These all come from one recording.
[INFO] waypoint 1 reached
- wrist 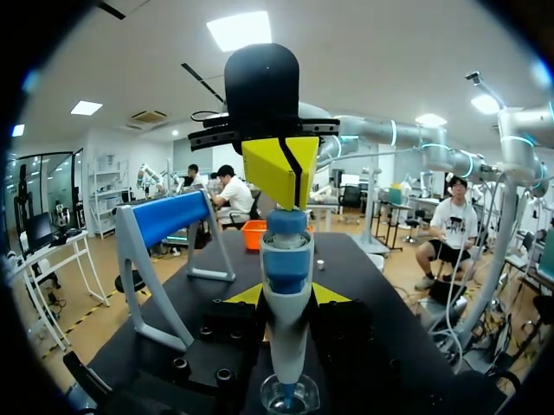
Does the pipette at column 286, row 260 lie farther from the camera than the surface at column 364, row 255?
No
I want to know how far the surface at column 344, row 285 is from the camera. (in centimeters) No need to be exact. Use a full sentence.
In this image, the depth of the surface at column 344, row 285 is roughly 50 centimeters.
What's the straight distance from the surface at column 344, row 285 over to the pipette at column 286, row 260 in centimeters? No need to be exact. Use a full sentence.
A string stretched from the surface at column 344, row 285 to the pipette at column 286, row 260 would measure 48 centimeters.
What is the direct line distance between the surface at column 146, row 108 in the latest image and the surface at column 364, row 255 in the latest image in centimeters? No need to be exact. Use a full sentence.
The surface at column 146, row 108 in the latest image and the surface at column 364, row 255 in the latest image sit about 420 centimeters from each other.
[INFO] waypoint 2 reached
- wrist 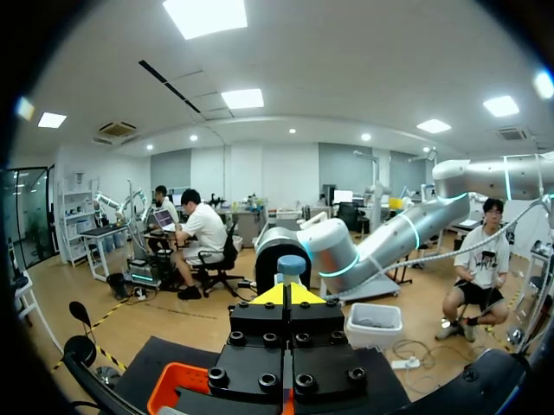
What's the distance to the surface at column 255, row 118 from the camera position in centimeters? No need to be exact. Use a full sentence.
The surface at column 255, row 118 lies at roughly 310 centimeters from the camera.
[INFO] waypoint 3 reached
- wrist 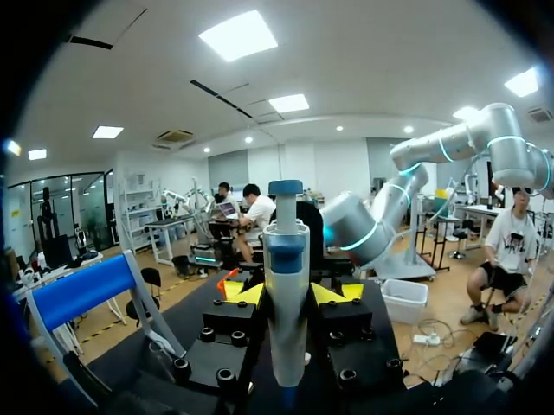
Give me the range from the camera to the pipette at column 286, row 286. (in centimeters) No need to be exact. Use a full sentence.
In this image, the depth of the pipette at column 286, row 286 is roughly 10 centimeters.
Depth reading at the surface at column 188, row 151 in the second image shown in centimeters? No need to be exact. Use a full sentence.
From where the picture was taken, the surface at column 188, row 151 in the second image shown is about 471 centimeters away.
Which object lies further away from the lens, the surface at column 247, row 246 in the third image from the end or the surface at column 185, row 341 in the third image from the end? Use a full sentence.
In terms of distance to the camera, between the surface at column 247, row 246 in the third image from the end and the surface at column 185, row 341 in the third image from the end the larger belongs to the surface at column 247, row 246 in the third image from the end.
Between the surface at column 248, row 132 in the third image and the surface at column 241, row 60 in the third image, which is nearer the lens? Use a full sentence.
Looking at the surface at column 241, row 60 in the third image and the surface at column 248, row 132 in the third image, what sits nearer the lens is the surface at column 241, row 60 in the third image.
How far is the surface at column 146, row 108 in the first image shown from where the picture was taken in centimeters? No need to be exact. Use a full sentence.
Measured from the camera, the surface at column 146, row 108 in the first image shown is 237 centimeters away.
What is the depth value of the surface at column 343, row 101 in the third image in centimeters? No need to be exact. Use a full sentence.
The camera's distance to the surface at column 343, row 101 in the third image comes out to 270 centimeters.
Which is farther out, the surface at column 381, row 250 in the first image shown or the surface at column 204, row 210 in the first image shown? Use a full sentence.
Seen from the camera, of the surface at column 381, row 250 in the first image shown and the surface at column 204, row 210 in the first image shown the further one is the surface at column 381, row 250 in the first image shown.
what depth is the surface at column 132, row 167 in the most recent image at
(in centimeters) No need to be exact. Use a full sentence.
The surface at column 132, row 167 in the most recent image sits 333 centimeters from the camera.
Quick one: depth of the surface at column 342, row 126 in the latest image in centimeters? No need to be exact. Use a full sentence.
The depth of the surface at column 342, row 126 in the latest image is 384 centimeters.
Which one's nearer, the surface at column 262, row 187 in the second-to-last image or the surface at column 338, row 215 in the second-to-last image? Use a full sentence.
Of the surface at column 262, row 187 in the second-to-last image and the surface at column 338, row 215 in the second-to-last image, the lower depth value goes to the surface at column 338, row 215 in the second-to-last image.
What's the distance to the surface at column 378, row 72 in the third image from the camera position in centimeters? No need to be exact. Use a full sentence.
From where the picture was taken, the surface at column 378, row 72 in the third image is about 165 centimeters away.
